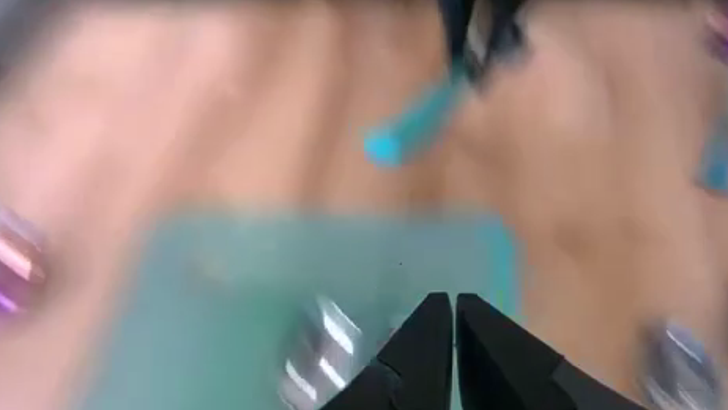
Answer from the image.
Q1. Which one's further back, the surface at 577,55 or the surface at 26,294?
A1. the surface at 577,55

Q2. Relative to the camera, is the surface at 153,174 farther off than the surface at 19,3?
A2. no

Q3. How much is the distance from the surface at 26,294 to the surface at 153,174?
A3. 4.4 inches

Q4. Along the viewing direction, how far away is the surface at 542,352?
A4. 2.9 inches

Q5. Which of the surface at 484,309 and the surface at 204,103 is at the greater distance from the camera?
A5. the surface at 204,103

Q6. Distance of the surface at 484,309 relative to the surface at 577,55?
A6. 14.8 inches

